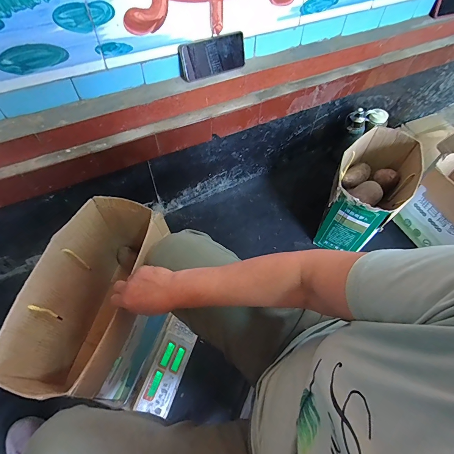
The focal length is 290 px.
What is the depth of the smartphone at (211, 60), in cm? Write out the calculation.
Edge pixels: (179, 65), (244, 49)
Physical span across the view ~ 16.0 cm
Span in the image = sqrt((244 - 179)**2 + (65 - 49)**2) = 67 px
Depth = focal length * physical span / span in the image = 290 * 16.0 / 67 = 69.3 cm
